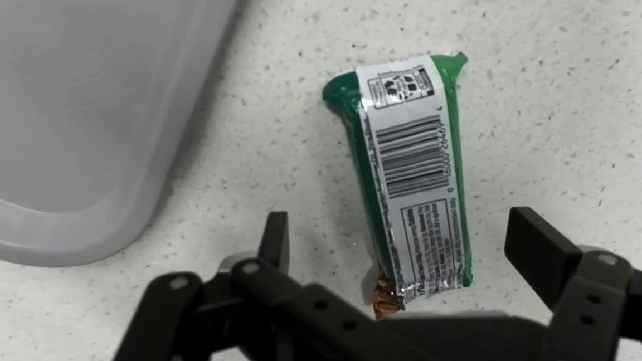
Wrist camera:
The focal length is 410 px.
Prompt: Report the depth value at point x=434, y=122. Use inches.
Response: 6.1 in

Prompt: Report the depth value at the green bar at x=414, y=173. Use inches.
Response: 6.5 in

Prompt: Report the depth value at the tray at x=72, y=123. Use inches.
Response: 6.7 in

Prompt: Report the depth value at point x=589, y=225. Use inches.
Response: 8.1 in

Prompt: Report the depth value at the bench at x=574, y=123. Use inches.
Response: 7.0 in

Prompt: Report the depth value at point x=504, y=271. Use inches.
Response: 8.6 in

